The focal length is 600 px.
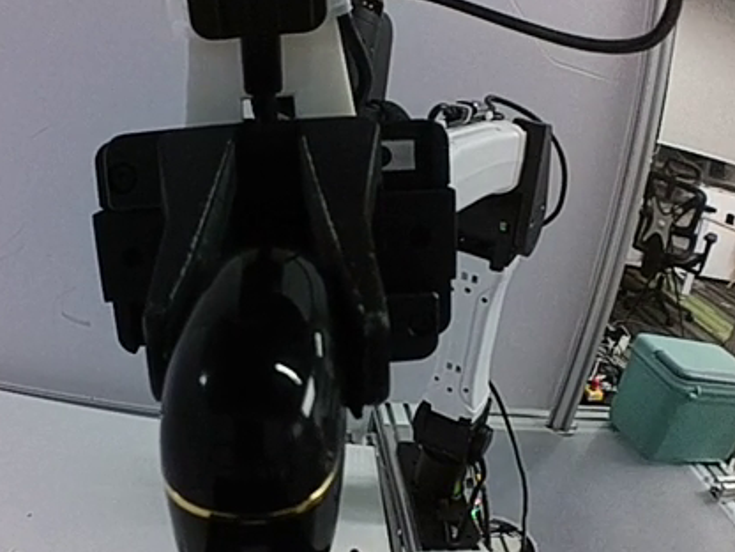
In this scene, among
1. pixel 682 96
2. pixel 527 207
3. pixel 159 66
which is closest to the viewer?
pixel 527 207

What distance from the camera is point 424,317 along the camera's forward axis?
174mm

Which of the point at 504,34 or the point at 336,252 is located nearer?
the point at 336,252

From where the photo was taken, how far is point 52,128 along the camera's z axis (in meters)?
0.678

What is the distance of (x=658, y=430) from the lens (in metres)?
0.862

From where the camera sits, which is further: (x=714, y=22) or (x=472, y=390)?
(x=714, y=22)

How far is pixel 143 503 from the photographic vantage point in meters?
0.622

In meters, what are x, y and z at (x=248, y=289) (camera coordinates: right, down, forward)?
(-0.015, 0.002, 0.075)

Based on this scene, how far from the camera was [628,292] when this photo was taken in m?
4.319

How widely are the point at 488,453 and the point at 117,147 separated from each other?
2.608ft

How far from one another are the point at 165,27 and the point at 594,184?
61.5 cm

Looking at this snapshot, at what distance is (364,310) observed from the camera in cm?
9.1

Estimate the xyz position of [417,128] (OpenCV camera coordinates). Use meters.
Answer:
(0.015, -0.043, 0.173)

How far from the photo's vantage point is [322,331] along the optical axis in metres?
0.075

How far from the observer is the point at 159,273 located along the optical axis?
0.091 meters

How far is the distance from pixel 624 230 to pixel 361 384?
83.6 cm

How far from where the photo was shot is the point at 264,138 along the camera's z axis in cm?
14.9

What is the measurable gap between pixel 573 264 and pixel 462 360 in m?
0.347

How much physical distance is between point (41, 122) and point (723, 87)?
592.2cm

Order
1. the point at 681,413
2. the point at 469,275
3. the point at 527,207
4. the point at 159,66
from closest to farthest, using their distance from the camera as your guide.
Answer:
the point at 527,207 < the point at 469,275 < the point at 159,66 < the point at 681,413

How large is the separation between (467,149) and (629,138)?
503mm

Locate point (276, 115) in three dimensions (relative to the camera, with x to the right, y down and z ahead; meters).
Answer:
(-0.025, -0.045, 0.165)

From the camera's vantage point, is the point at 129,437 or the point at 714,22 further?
the point at 714,22
